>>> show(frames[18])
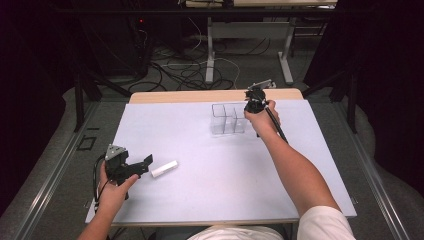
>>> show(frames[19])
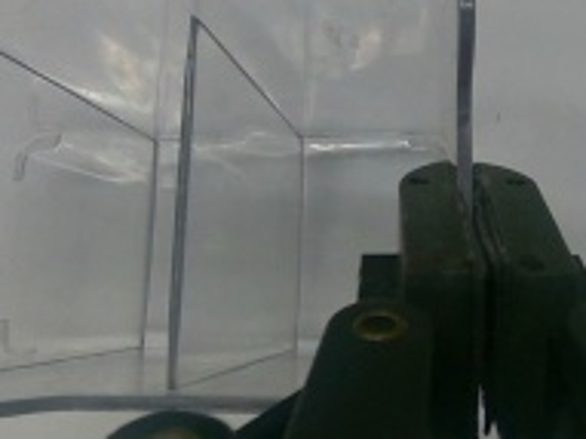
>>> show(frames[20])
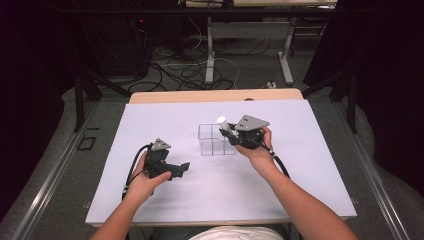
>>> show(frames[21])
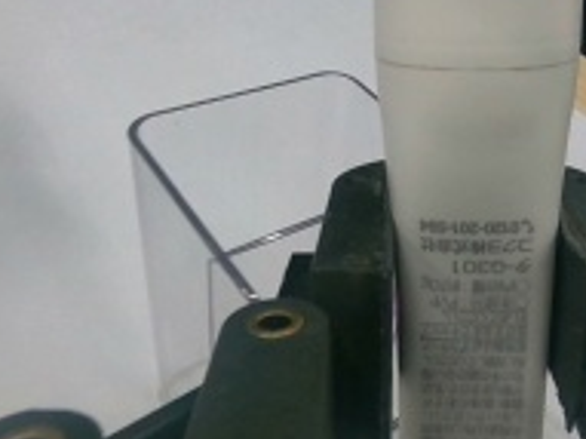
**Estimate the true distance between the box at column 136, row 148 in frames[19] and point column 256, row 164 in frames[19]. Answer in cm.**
About 3.6 cm.

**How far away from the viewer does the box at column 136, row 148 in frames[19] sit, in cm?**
I'd estimate 20.1 cm.

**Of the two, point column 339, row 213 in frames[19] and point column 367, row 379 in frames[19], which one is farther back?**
Point column 339, row 213 in frames[19] is the more distant one.

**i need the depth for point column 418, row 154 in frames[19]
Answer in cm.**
18.2 cm, roughly.

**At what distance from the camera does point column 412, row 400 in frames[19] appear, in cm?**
Roughly 6.1 cm from the viewpoint.

